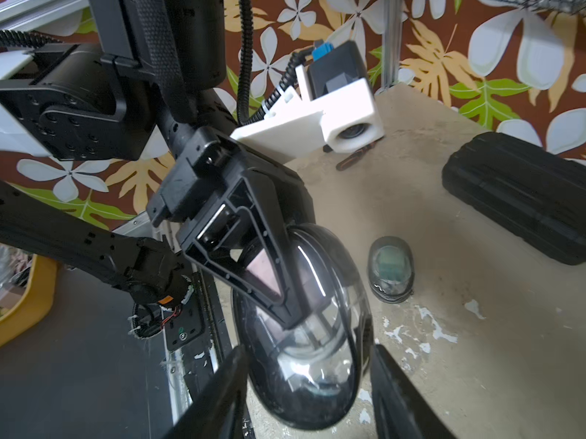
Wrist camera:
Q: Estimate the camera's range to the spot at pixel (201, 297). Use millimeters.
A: Roughly 517mm
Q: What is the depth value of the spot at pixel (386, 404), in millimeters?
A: Roughly 74mm
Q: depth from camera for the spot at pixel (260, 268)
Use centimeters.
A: Roughly 15.0cm
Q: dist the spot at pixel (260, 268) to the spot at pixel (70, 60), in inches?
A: Roughly 7.6in
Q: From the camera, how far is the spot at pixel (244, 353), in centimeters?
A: Roughly 9.1cm
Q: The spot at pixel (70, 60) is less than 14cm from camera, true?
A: No
